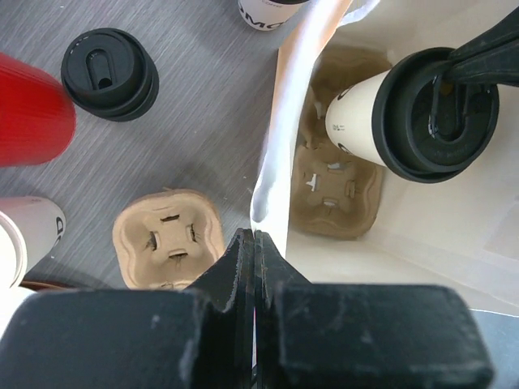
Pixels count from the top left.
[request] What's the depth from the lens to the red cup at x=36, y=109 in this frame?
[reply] 27.1cm
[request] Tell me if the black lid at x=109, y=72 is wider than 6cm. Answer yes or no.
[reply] yes
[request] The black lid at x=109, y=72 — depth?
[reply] 30.6cm
